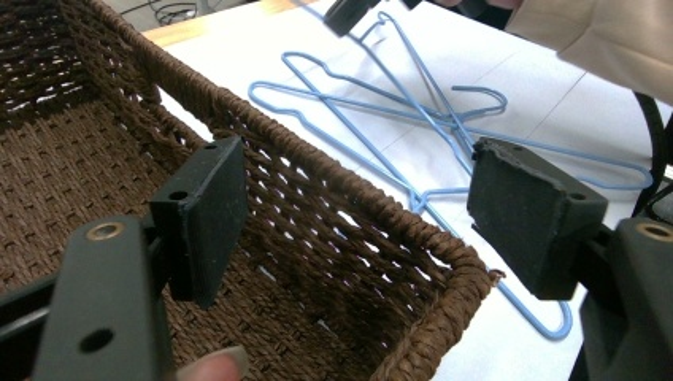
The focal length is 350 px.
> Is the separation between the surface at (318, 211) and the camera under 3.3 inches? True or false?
False.
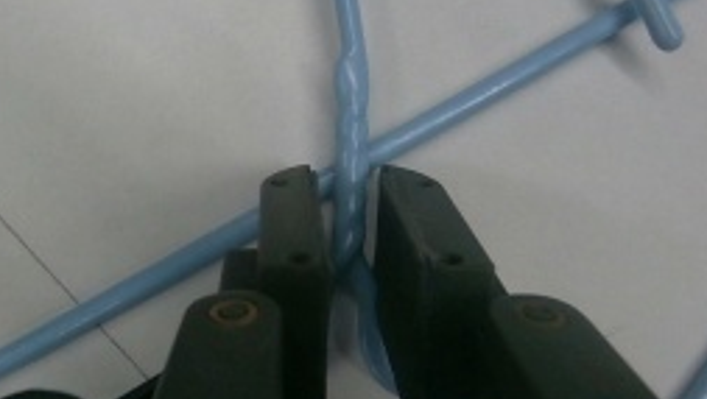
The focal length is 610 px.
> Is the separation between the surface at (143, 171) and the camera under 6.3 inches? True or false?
True.
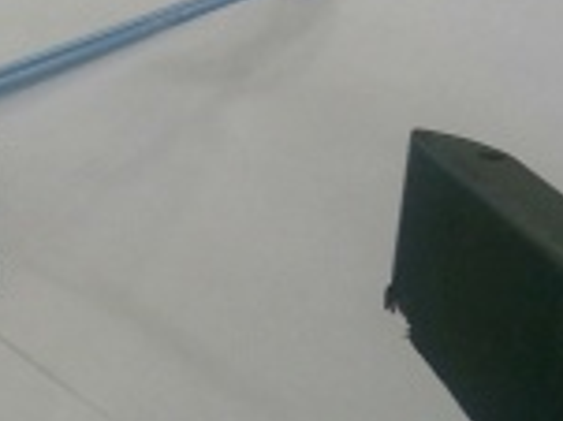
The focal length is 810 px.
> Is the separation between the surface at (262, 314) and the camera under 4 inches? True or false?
False.
